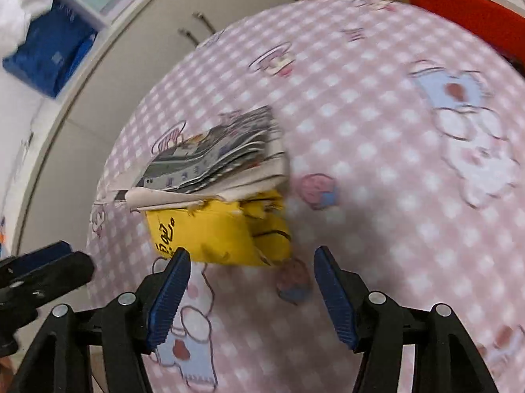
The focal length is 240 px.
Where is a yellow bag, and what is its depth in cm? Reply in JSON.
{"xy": [249, 233], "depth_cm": 13.2}
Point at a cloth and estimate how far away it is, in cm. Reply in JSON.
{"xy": [429, 164], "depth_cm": 14.0}
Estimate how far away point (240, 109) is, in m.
0.23
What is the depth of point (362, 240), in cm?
14.8
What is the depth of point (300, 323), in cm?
14.7
